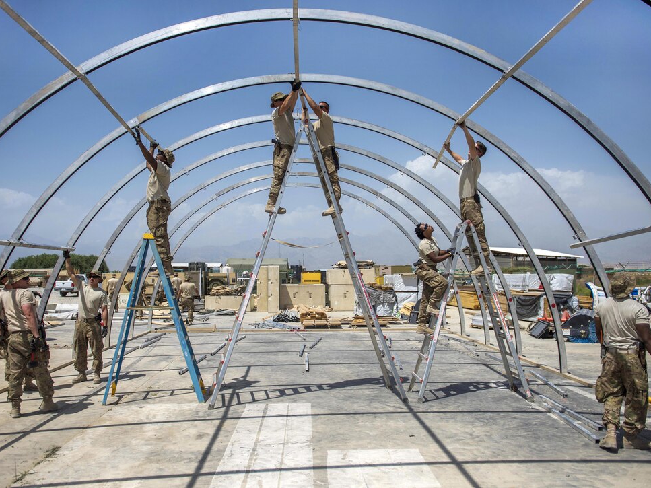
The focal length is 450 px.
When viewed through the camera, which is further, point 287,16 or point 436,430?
point 287,16

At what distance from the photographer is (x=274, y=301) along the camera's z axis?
21.2 metres

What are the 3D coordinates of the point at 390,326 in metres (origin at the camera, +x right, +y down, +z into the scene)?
(2.31, 2.94, 16.13)

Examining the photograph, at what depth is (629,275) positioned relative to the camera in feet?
15.8

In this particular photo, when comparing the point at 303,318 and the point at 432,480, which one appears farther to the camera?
the point at 303,318

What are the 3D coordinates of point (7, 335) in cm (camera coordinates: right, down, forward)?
(-416, 120, 583)

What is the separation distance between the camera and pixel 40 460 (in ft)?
13.9

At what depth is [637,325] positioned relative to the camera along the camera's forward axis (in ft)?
15.1

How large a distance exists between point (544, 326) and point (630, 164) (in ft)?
28.4

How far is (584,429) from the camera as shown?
197 inches

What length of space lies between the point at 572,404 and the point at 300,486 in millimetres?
4274

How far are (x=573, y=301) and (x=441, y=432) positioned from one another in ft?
43.8

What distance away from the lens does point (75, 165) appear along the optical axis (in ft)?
25.7

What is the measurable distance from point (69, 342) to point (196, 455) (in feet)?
32.4

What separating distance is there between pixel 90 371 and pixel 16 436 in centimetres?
365

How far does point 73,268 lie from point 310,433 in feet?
17.5

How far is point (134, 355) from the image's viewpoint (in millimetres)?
10126

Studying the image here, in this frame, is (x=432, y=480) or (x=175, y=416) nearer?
(x=432, y=480)

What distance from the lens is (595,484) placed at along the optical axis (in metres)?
3.73

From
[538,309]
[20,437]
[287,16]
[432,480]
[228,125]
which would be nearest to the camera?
[432,480]

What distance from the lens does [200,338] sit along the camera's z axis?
1269 cm

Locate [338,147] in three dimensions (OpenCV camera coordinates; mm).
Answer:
(342, -2603, 12170)

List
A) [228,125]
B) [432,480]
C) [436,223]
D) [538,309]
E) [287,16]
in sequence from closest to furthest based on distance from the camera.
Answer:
[432,480], [287,16], [228,125], [436,223], [538,309]
